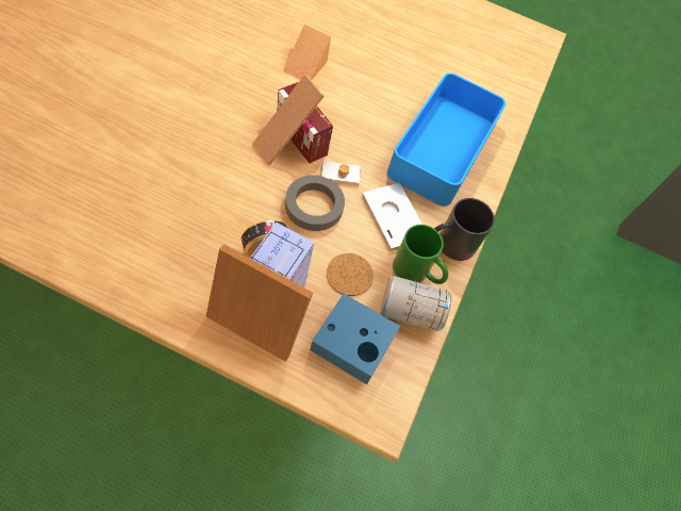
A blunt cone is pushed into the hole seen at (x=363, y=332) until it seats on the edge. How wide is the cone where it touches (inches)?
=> ~0.6 in
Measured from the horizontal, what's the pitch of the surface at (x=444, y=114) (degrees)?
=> ~0 deg
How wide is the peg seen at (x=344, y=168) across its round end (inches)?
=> ~0.8 in
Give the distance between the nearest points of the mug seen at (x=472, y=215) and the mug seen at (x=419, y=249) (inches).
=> ~0.4 in
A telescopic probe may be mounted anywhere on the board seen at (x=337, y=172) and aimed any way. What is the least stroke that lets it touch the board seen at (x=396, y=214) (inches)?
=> ~0.9 in
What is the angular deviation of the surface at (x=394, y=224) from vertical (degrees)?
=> ~90 deg
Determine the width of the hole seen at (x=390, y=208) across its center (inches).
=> ~1.4 in
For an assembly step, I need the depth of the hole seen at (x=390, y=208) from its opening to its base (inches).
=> ~0.4 in
